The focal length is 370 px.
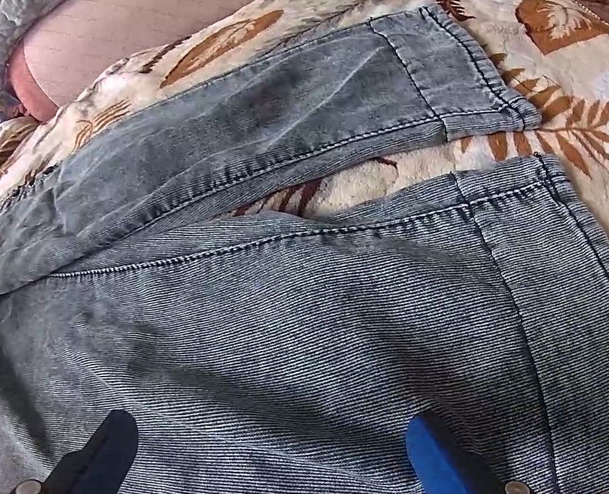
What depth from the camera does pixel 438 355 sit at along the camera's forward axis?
126 mm

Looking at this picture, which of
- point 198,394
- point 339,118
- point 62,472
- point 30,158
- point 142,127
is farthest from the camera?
point 30,158

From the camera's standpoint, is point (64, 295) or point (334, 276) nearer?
point (334, 276)

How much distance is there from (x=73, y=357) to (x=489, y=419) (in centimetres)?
21.6

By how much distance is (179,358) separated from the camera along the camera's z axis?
0.516 feet

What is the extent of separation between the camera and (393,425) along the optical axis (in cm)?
11.5

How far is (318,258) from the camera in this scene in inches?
6.27

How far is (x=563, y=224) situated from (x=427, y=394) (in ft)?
0.335

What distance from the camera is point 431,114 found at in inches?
7.88

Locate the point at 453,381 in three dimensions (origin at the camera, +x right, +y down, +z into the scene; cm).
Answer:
(5.5, 4.6, 11.8)

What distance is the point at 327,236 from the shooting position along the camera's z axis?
16.7 centimetres

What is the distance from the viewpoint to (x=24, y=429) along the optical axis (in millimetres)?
161

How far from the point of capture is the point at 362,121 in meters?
0.210

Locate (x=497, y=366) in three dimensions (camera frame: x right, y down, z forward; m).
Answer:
(0.073, 0.041, 0.117)

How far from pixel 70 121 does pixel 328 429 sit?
1.725 ft

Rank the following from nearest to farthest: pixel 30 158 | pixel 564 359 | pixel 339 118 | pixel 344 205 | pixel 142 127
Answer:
1. pixel 564 359
2. pixel 344 205
3. pixel 339 118
4. pixel 142 127
5. pixel 30 158

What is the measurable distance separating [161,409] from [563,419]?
169mm

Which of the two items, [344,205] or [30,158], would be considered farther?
[30,158]

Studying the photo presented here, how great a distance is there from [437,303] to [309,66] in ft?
0.653

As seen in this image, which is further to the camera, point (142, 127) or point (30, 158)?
point (30, 158)

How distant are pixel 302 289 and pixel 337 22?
29.4 centimetres

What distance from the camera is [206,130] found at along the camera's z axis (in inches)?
9.44

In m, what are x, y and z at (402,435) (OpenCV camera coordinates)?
(0.036, 0.064, 0.112)
